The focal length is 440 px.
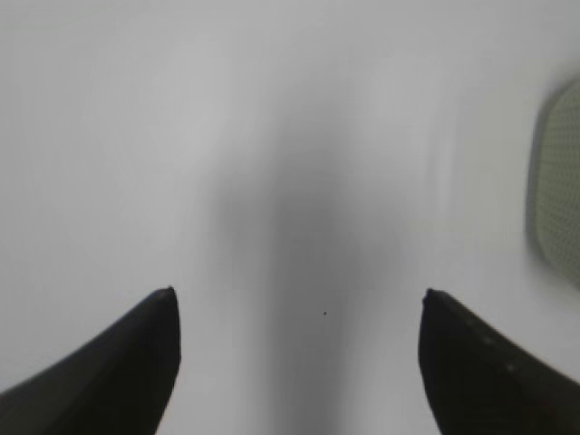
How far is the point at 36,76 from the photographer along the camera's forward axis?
0.902 ft

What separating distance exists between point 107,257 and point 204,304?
2.78 inches

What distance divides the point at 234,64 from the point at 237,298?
151mm

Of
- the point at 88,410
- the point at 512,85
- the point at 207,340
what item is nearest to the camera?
the point at 88,410

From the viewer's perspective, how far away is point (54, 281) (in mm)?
299

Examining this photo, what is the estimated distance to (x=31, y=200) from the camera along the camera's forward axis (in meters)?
0.289

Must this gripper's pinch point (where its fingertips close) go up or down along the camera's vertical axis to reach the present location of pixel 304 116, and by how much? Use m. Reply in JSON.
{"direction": "up", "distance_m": 0.088}

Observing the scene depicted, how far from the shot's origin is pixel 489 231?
0.944 feet

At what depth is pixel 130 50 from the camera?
0.271m

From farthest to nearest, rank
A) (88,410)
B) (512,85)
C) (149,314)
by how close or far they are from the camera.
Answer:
(512,85) > (149,314) > (88,410)

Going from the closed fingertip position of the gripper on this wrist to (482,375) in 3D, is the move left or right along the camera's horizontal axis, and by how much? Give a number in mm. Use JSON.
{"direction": "right", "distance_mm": 34}

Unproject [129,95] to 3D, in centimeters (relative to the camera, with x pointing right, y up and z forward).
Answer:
(-10.1, 6.8, 27.6)

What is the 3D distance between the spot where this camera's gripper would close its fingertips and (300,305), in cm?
18.2

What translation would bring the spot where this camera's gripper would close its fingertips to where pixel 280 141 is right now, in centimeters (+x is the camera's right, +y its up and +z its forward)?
(-1.0, 7.2, 15.9)

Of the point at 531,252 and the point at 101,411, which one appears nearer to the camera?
the point at 101,411

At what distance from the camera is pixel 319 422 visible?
0.314 meters

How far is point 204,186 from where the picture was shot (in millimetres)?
285

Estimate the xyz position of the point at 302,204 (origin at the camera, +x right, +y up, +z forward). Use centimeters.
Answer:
(0.6, 0.0, 28.6)

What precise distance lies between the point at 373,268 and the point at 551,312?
121 millimetres

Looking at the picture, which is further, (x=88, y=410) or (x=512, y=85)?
(x=512, y=85)

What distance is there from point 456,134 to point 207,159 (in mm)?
157

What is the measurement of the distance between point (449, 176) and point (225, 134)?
14.3 centimetres

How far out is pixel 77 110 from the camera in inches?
10.95

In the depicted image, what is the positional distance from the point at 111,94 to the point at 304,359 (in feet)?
0.701

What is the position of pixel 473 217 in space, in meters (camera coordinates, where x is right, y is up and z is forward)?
(0.116, -0.008, 0.286)

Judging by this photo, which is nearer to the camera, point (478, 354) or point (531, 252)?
point (478, 354)

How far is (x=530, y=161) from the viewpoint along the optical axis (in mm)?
279
